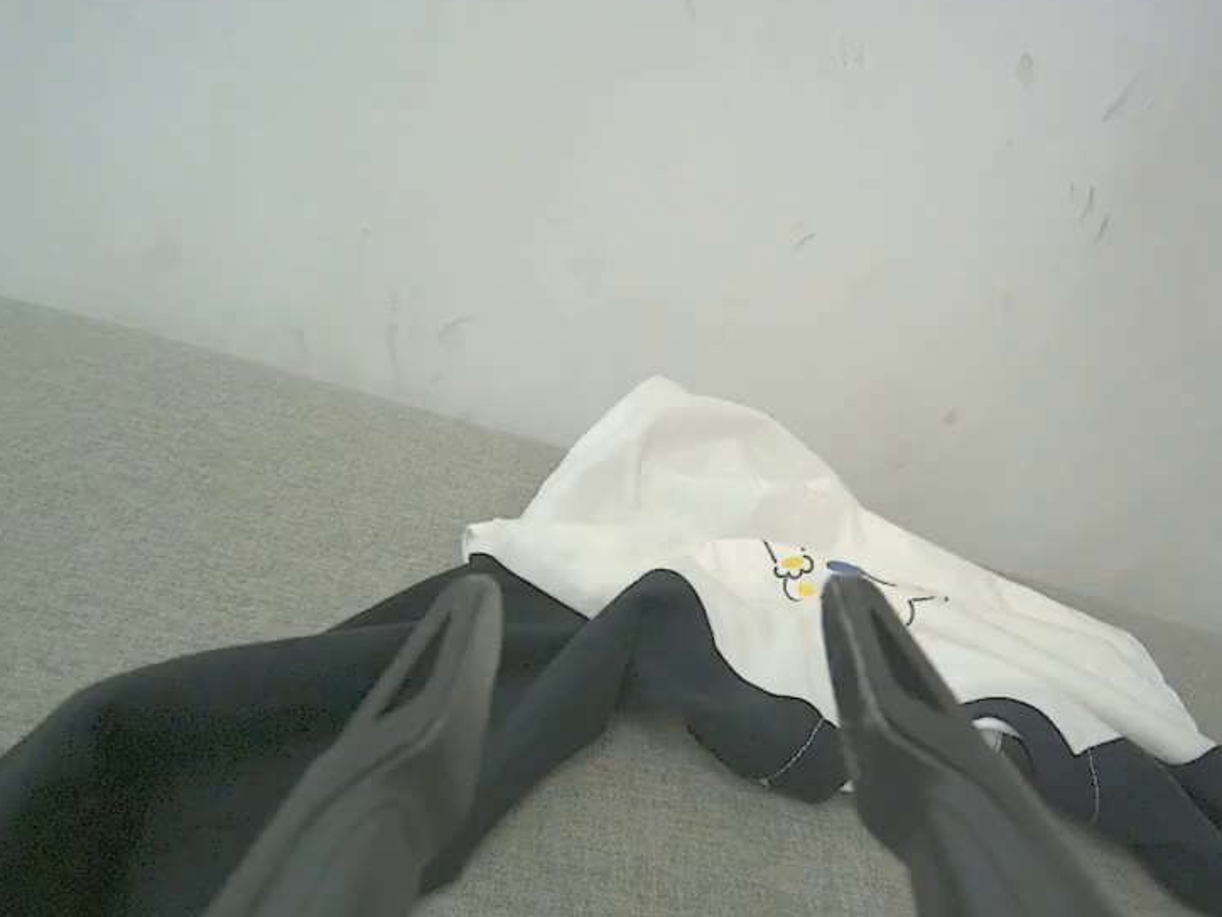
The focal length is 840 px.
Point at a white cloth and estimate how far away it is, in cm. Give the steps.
Pixel: (691, 490)
Endpoints: (559, 466), (1208, 740)
Apparent span = sqrt((1208 - 559)^2 + (740 - 466)^2) = 704 px
Real span ≈ 29.8 cm
Depth = focal length * real span / apparent span = 840 * 29.8 / 704 = 35.6 cm
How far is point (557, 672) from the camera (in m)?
0.25
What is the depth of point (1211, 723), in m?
0.42
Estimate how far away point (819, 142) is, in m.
0.50
